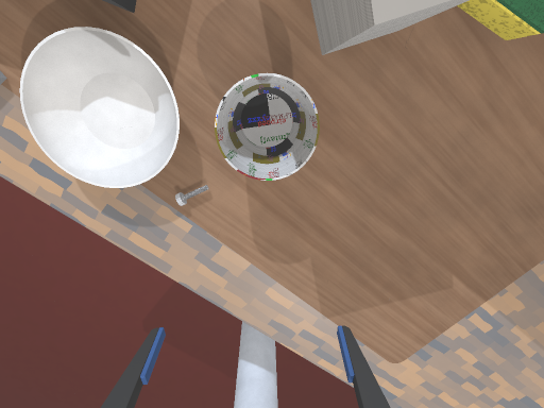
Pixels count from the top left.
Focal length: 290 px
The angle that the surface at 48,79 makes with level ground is 45°.
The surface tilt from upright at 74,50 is 46°.
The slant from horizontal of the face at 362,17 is 90°.
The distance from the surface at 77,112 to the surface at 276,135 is 16.9 cm.
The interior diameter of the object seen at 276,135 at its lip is 6.7 cm.
